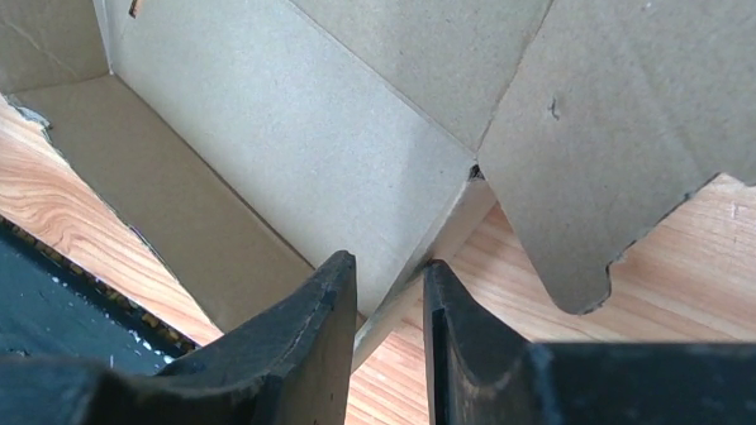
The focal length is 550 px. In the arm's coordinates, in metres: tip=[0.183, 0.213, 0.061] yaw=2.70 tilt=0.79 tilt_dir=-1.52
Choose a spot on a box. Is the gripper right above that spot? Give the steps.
Box: at (283, 62)
Where the gripper would land: (425, 242)
Error right in the picture ≈ -0.066 m
Error up in the picture ≈ 0.058 m
Picture right, in the arm's axes = (cos(yaw), sin(yaw)) = (cos(2.70), sin(2.70)) = (-0.904, 0.427)
Picture up, in the arm's axes = (-sin(yaw), cos(yaw)) = (-0.427, -0.904)
Move = error right × picture right + error up × picture up = -0.066 × (-0.904, 0.427) + 0.058 × (-0.427, -0.904) = (0.035, -0.081) m
Target = tip + move = (0.183, 0.213) + (0.035, -0.081) = (0.218, 0.132) m
Length of the move = √(0.035² + (-0.081)²) = 0.088 m
Lined up (within 0.02 m)? 0.088 ≥ 0.02, so no
